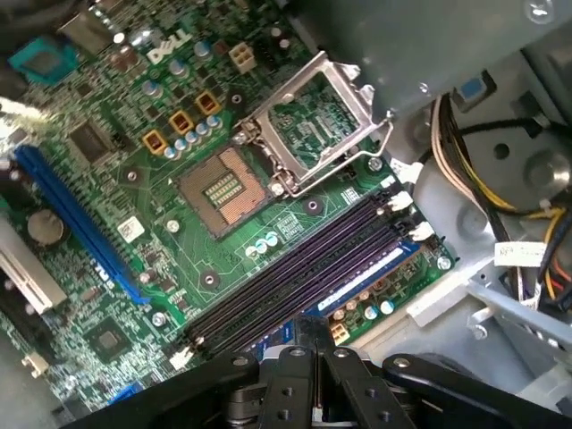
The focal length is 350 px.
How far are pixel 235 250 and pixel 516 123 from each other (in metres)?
0.19

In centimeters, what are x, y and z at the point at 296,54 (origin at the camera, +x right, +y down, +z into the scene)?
(0.6, -9.3, 19.9)

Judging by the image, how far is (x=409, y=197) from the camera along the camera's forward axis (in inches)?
7.41

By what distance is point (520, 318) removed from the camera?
0.16 metres

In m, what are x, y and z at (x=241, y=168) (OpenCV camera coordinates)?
(-0.026, -0.028, 0.202)

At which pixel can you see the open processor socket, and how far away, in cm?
(224, 188), 20.4 cm

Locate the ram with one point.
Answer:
[371, 276]

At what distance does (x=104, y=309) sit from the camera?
21.0 centimetres

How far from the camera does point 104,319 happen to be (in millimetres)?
210

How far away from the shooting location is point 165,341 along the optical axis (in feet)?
0.70

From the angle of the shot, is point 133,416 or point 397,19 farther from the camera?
point 397,19

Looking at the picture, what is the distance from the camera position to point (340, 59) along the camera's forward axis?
0.633ft

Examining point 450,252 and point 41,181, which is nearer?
point 41,181

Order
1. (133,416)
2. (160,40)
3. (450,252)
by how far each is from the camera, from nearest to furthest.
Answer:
(133,416) → (160,40) → (450,252)

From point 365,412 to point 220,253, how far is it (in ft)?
0.47

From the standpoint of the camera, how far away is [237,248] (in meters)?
0.21

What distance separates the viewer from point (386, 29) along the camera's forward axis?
0.13 m

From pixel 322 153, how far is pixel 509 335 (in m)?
0.16

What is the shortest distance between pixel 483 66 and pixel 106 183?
0.634 feet
